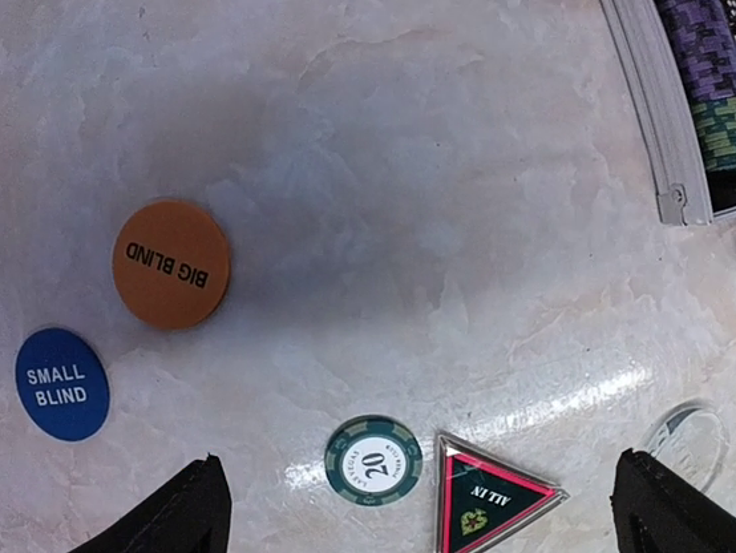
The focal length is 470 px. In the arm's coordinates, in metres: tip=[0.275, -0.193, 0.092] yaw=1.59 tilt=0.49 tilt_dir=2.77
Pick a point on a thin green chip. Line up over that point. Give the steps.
Thin green chip: pixel (372, 460)
Going straight down, the gripper lands at: (374, 386)
Offset right in the picture ≈ -0.003 m
Offset up in the picture ≈ -0.031 m
Picture right, in the arm's axes = (cos(yaw), sin(yaw)) = (cos(1.59), sin(1.59)) = (-0.019, 1.000)
Picture up, in the arm's axes = (-sin(yaw), cos(yaw)) = (-1.000, -0.019)
Move = offset right · picture right + offset up · picture up = -0.003 · (-0.019, 1.000) + (-0.031) · (-1.000, -0.019) = (0.031, -0.002) m
New position = tip + move = (0.275, -0.193) + (0.031, -0.002) = (0.306, -0.195) m
Distance to move = √(0.031² + (-0.002)²) = 0.031 m
Lined up before the move (within 0.02 m)? 0.031 ≥ 0.02, so no
